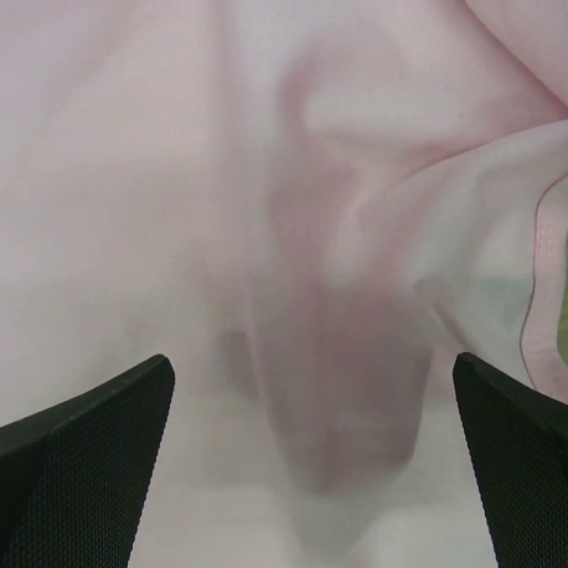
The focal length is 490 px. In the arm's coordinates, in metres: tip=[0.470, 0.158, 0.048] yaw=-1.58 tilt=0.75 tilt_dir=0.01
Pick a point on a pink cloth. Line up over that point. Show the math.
Pink cloth: at (339, 182)
Where the gripper would land: (314, 345)
Offset right in the image ≈ 0.009 m
Offset up in the image ≈ 0.057 m
Image right, in the arm's axes = (cos(yaw), sin(yaw)) = (cos(-1.58), sin(-1.58)) = (-0.009, -1.000)
Image up, in the arm's axes = (-sin(yaw), cos(yaw)) = (1.000, -0.009)
Move = offset right * image right + offset up * image up = 0.009 * (-0.009, -1.000) + 0.057 * (1.000, -0.009) = (0.057, -0.010) m
Target = tip + move = (0.470, 0.158) + (0.057, -0.010) = (0.527, 0.148) m
Length of the move = sqrt(0.057^2 + (-0.010)^2) = 0.058 m
Lined up before moving (within 0.02 m)? 0.058 >= 0.02, so no
